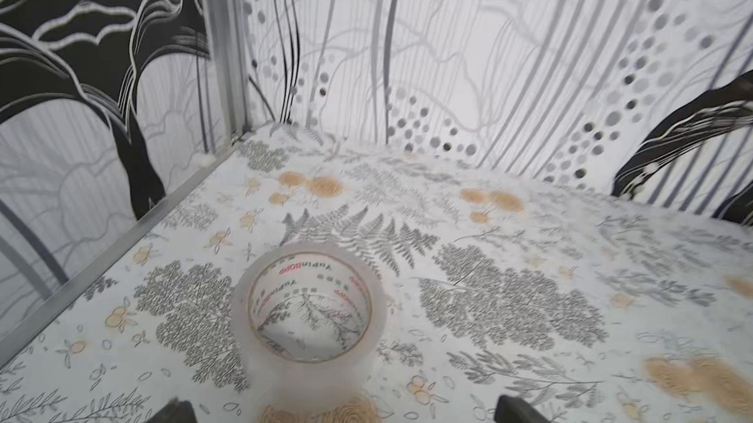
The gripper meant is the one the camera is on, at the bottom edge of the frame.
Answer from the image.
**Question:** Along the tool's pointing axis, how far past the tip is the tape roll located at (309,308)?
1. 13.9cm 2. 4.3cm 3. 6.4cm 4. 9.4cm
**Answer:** 1

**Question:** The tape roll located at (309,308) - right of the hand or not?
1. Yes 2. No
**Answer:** 2

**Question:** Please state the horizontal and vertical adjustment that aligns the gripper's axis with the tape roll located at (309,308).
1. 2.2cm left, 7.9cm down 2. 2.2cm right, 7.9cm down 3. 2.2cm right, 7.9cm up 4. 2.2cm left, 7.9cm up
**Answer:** 1

